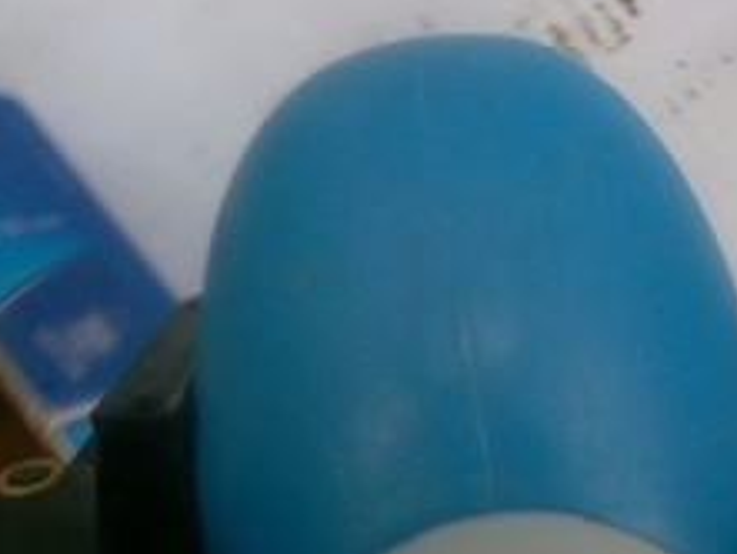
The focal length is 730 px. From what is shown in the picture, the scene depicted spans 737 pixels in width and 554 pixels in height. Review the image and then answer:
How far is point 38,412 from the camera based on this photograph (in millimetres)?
221

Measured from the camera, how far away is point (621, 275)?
7.3cm

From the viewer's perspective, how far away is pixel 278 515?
0.223ft

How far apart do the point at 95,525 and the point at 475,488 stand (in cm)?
3.4

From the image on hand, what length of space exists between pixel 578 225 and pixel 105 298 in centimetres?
26.8

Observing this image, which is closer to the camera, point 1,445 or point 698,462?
point 698,462

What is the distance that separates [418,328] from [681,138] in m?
0.331

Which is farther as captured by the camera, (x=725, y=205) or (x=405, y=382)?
(x=725, y=205)

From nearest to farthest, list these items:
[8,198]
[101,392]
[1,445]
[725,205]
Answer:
1. [101,392]
2. [8,198]
3. [1,445]
4. [725,205]

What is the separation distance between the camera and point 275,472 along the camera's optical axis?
69 millimetres

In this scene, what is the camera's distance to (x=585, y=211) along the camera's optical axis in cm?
7.5

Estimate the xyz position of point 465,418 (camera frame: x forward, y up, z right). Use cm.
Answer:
(6.6, -1.3, 0.9)

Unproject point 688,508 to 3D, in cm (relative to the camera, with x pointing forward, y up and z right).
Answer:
(6.4, -2.1, 2.9)

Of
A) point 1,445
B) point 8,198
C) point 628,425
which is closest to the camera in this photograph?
point 628,425

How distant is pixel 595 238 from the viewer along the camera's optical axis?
0.074 m

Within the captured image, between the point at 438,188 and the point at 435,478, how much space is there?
0.030 metres

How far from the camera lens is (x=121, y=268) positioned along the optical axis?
0.343 m

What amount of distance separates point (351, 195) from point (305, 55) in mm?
298

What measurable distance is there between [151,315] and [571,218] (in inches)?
11.51

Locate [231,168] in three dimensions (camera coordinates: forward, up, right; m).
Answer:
(0.367, 0.054, -0.068)

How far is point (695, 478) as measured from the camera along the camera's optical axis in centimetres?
6.6

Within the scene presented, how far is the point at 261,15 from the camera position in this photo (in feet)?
1.165

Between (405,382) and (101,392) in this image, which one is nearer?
(405,382)
